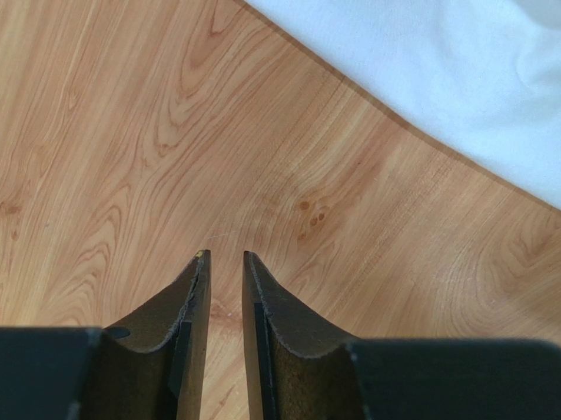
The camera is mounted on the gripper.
The side of the gripper that the white cloth near (480, 66) is on is the right.
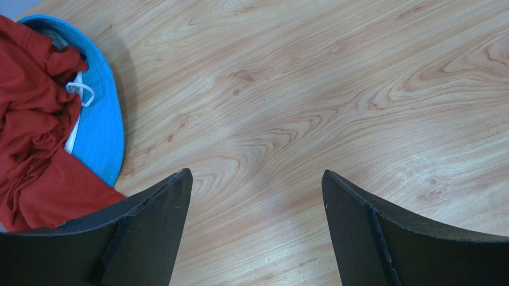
The side of the gripper that the red cloth near (53, 191) is on is the left.
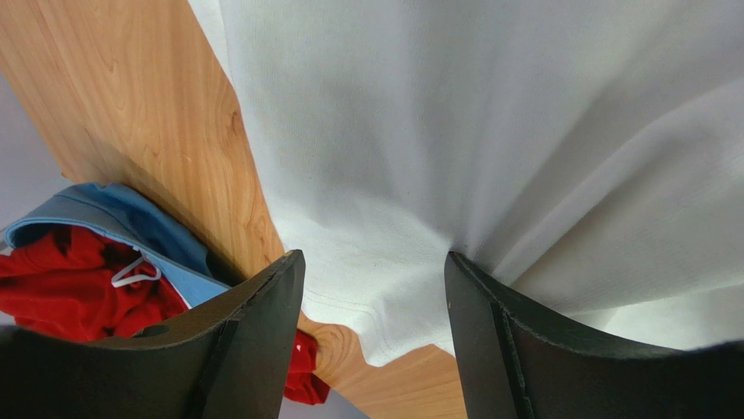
The side of the gripper that the red cloth near (306, 389) is on is the left.
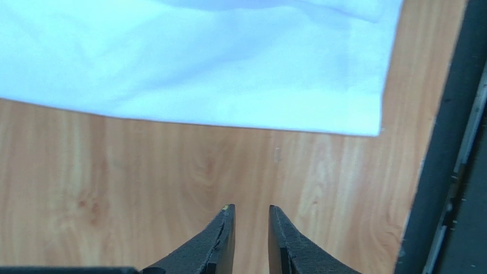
The side of the gripper that the white cloth near (269, 64) is on is the right.
